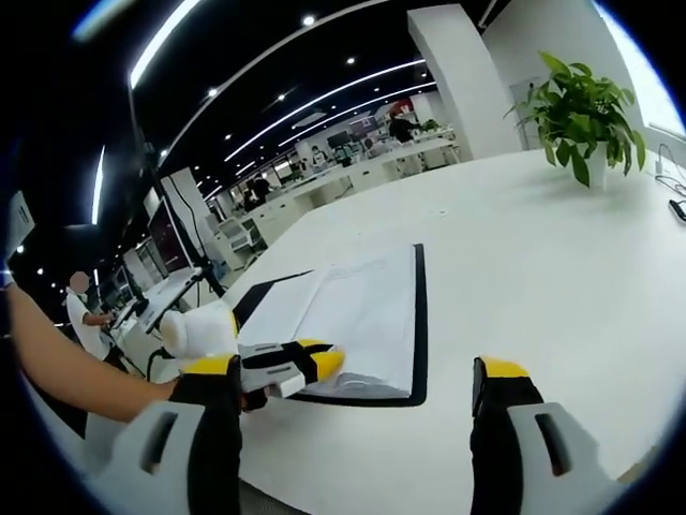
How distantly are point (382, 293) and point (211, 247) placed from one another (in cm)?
404.2

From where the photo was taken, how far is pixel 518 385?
9.1cm

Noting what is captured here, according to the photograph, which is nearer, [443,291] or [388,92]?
[443,291]

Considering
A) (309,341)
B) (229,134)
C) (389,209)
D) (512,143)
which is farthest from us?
(229,134)

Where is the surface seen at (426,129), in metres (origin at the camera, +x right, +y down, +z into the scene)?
(1.825, -3.288, 4.694)

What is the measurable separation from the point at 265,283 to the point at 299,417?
0.450m

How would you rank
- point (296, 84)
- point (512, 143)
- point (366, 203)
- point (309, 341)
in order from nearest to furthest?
point (309, 341) → point (366, 203) → point (512, 143) → point (296, 84)

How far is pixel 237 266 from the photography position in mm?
3328

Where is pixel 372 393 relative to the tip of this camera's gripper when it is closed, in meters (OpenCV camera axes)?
(0.017, 0.074, 0.081)

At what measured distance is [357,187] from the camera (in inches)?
96.25

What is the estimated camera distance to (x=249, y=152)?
5.081 meters

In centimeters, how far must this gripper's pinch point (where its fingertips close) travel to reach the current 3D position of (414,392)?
11.4

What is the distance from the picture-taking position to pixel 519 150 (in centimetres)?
199.0

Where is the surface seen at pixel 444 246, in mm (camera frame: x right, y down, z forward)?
(173, -30, 400)

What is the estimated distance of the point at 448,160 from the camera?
4.129m

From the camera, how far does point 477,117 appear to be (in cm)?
193.7

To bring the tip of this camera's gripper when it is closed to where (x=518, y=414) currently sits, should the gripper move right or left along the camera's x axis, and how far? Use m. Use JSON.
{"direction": "right", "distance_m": 0.076}

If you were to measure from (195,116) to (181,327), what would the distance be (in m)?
3.705

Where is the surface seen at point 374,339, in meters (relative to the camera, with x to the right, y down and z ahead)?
(0.028, 0.096, 0.268)

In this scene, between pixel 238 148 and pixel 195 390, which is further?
pixel 238 148

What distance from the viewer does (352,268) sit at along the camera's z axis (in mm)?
451

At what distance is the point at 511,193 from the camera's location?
46.7 centimetres

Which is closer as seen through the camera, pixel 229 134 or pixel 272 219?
pixel 272 219

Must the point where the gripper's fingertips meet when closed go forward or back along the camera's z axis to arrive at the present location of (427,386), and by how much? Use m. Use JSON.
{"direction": "forward", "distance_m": 0.069}

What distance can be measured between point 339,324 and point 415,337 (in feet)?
0.378

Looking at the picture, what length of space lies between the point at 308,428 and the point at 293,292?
316 millimetres

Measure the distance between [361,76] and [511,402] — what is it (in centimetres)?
551.7
